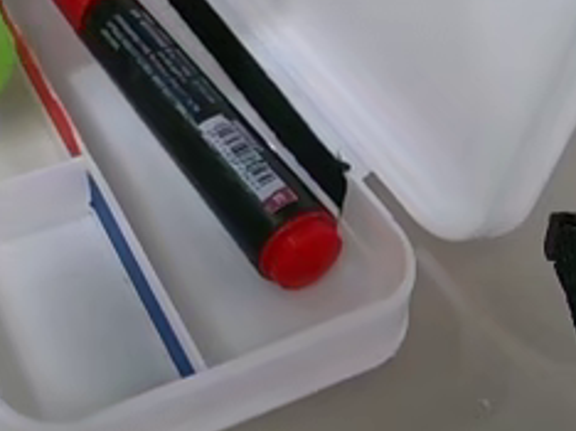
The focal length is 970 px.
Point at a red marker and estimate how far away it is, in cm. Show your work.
Location: (249, 188)
Opposite edges: (158, 139), (216, 89)
Apparent span = √((216 − 158)² + (139 − 89)²) = 77 px
Actual span ≈ 1.5 cm
Distance = focal length × actual span ÷ apparent span = 970 × 1.5 ÷ 77 = 18.9 cm
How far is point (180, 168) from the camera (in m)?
0.194
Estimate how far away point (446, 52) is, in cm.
16.2
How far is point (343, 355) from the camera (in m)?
0.160
